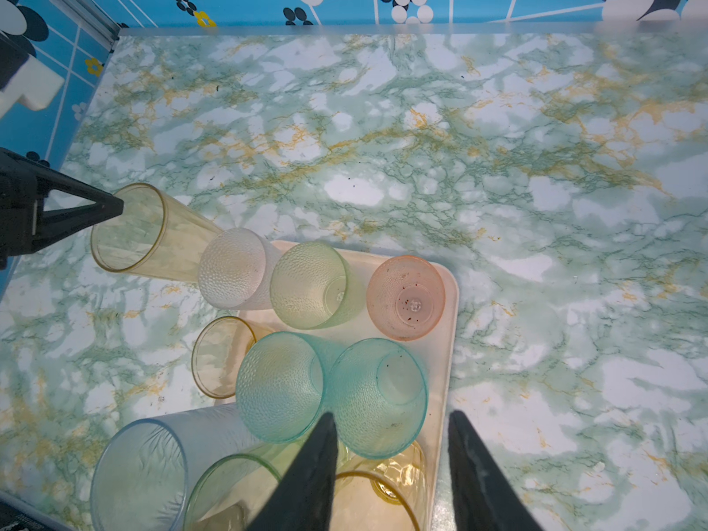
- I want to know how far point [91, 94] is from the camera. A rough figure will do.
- around 68 cm
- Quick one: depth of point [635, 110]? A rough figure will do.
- around 31 cm
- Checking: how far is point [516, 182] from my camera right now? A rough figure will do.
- around 34 cm
